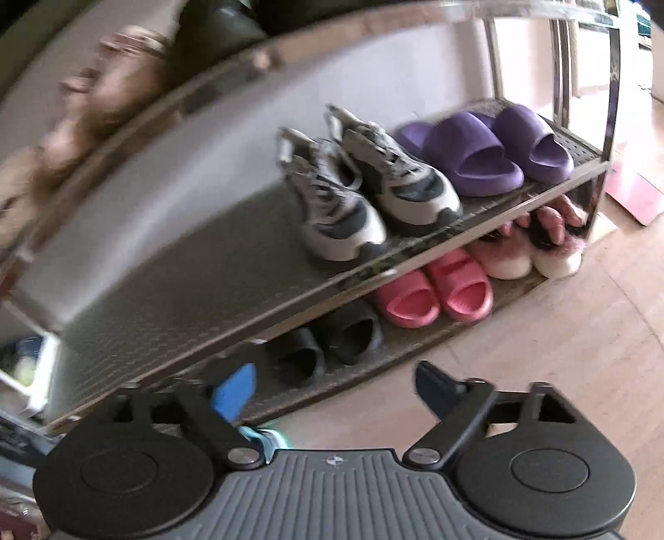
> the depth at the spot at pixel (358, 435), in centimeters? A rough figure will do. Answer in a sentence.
The spot at pixel (358, 435) sits 54 centimetres from the camera.
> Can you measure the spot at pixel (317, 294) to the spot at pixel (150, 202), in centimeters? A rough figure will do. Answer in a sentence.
The Euclidean distance from the spot at pixel (317, 294) to the spot at pixel (150, 202) measures 43 centimetres.
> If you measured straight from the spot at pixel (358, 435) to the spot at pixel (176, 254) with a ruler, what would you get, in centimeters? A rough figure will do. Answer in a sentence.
A straight line from the spot at pixel (358, 435) to the spot at pixel (176, 254) would be 48 centimetres long.
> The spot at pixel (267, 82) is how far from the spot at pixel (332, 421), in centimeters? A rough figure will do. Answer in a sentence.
The spot at pixel (332, 421) and the spot at pixel (267, 82) are 65 centimetres apart.
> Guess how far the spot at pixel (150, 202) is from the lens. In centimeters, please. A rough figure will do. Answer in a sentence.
The z-distance from the camera to the spot at pixel (150, 202) is 53 centimetres.
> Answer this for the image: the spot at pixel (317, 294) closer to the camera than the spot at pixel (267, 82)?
Yes.
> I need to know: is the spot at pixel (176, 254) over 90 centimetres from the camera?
No.
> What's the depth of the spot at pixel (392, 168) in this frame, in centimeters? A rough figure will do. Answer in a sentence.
The depth of the spot at pixel (392, 168) is 34 centimetres.
